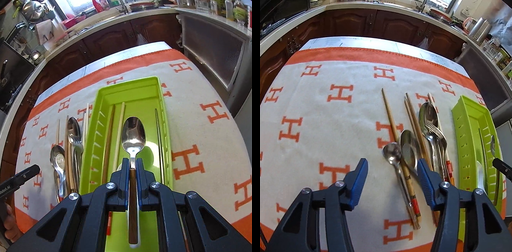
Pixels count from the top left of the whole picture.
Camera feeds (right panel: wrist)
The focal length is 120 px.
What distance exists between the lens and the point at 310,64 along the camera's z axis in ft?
0.742

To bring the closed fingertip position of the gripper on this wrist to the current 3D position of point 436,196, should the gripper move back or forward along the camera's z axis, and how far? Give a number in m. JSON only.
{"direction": "back", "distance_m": 0.063}

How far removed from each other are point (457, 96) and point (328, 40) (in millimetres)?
451

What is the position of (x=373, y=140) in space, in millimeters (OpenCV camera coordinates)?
(-18, 22, 177)

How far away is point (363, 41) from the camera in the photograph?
31.7cm

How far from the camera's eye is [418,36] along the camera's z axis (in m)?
0.675

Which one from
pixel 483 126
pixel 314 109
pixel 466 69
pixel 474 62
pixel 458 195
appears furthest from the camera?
pixel 466 69

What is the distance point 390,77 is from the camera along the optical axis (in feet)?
0.812

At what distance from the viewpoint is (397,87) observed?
0.237 meters

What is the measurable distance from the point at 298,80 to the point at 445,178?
35.2 centimetres

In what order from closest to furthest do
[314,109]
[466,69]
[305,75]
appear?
[314,109] < [305,75] < [466,69]

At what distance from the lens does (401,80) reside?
0.251m

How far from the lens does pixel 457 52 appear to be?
0.745m

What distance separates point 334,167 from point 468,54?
1.067m

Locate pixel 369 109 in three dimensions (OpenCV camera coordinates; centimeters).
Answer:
(-2.9, -2.8, 20.0)

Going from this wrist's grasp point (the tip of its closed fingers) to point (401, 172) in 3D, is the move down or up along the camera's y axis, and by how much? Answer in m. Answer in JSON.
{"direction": "down", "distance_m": 0.026}

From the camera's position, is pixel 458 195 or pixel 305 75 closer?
pixel 458 195

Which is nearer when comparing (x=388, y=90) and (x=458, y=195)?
(x=458, y=195)

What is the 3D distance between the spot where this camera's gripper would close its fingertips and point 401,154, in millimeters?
40

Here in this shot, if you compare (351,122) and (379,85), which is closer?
(351,122)

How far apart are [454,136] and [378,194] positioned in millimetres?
181

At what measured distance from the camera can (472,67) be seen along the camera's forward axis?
0.625 m

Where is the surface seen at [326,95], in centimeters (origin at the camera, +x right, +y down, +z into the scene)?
(-10.9, -5.6, 19.5)

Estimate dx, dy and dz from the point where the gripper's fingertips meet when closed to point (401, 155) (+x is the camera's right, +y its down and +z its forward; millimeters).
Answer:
(16, 1, 37)

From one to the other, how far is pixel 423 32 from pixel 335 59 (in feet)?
2.488

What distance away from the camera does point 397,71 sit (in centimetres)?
26.4

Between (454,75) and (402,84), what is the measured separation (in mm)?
236
